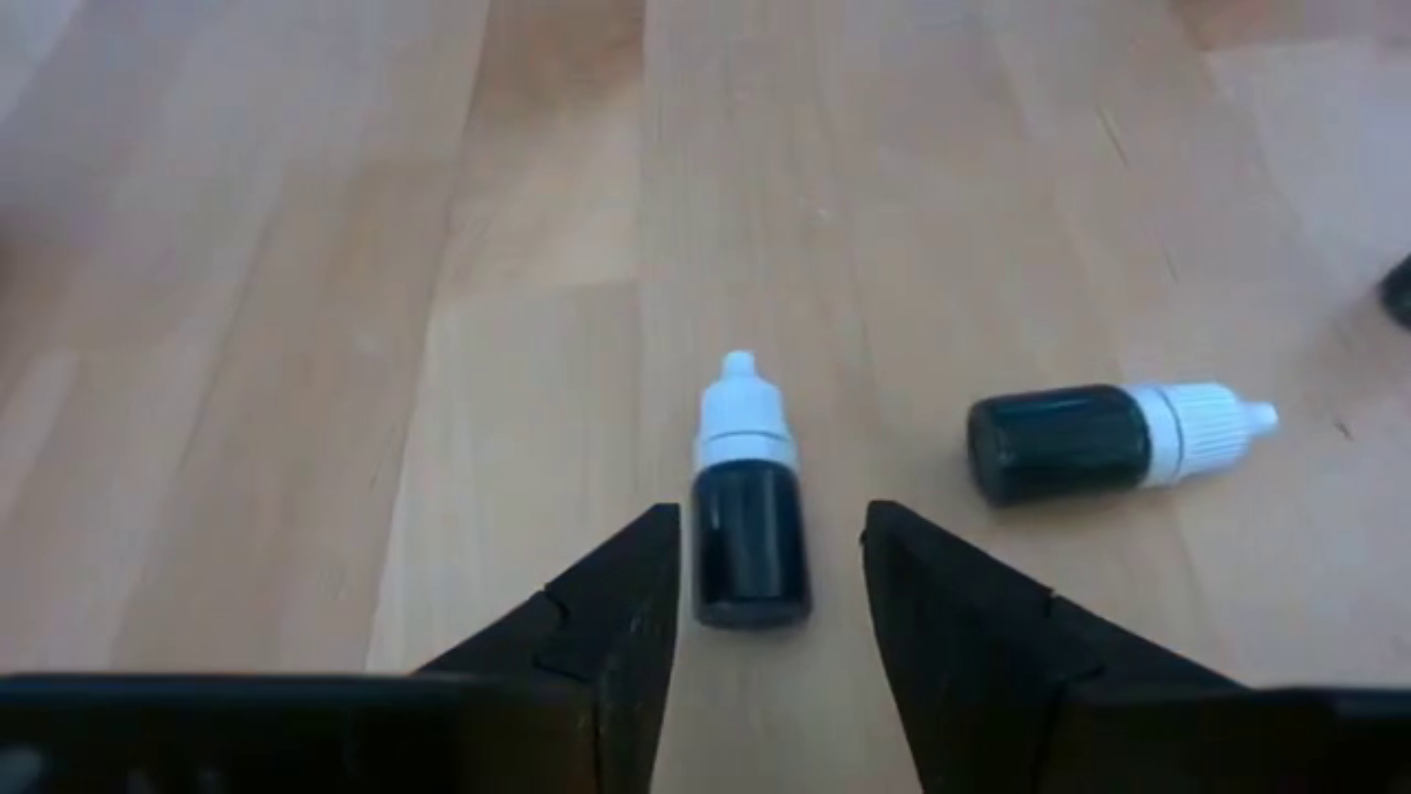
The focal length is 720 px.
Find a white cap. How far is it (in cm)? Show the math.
Position in the image: (741, 400)
Endpoints: (703, 411), (784, 409)
Span in the image = √((784 - 703)² + (411 - 409)²) = 81 px
Actual span ≈ 1.4 cm
Distance from the camera = focal length · actual span / span in the image = 720 · 1.4 / 81 = 12.4 cm
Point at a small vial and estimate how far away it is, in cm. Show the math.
Position in the image: (752, 563)
Endpoints: (693, 490), (796, 488)
Span in the image = √((796 - 693)² + (490 - 488)²) = 103 px
Actual span ≈ 1.7 cm
Distance from the camera = focal length · actual span / span in the image = 720 · 1.7 / 103 = 11.9 cm
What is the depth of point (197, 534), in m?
0.14
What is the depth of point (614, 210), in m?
0.17
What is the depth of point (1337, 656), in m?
0.11
